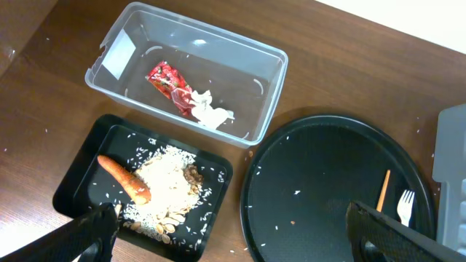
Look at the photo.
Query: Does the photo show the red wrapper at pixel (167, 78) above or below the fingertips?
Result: In the photo, the red wrapper at pixel (167, 78) is above the fingertips.
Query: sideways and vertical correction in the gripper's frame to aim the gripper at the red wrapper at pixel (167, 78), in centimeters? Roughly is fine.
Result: In the gripper frame, pointing the fingers straight at the red wrapper at pixel (167, 78) calls for a shift of 14 cm left and 5 cm down.
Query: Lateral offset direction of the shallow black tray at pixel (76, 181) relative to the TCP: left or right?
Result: Left, no doubt.
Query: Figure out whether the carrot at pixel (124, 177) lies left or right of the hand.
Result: I'd say left.
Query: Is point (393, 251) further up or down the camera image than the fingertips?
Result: Point (393, 251) is further down in the camera image.
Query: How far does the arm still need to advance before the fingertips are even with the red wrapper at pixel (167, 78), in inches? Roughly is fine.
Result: 16 in more.
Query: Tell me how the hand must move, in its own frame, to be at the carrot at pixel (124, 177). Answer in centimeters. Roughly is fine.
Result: In the gripper frame, the offset from the fingertips to the carrot at pixel (124, 177) is 20 cm left, 19 cm down and 27 cm forward.
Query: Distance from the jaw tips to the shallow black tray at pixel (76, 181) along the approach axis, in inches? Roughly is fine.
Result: 11 in along the approach axis.
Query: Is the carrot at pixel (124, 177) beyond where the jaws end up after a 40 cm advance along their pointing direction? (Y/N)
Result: N.
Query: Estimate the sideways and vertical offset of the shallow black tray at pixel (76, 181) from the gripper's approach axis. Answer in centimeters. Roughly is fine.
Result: It's 29 cm left and 20 cm down in the gripper's frame.
